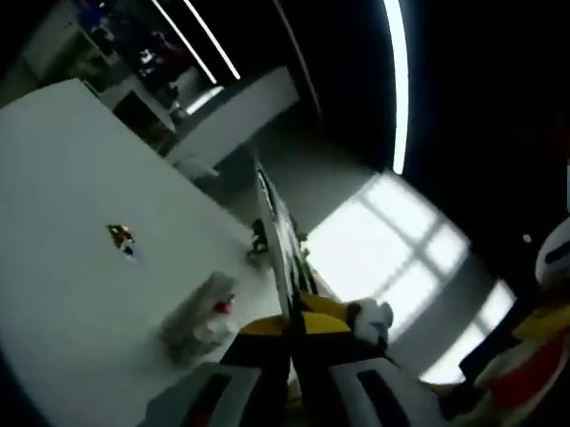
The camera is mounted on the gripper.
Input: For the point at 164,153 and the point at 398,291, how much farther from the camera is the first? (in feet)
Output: About 1.6 feet.
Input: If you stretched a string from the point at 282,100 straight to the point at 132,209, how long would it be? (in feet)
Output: approx 10.3 feet
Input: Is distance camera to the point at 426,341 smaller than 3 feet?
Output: no
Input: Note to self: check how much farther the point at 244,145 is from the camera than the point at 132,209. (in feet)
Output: My estimate is 11.1 feet.
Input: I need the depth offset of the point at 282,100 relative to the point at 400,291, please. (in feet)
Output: Roughly 3.1 feet farther from the camera.
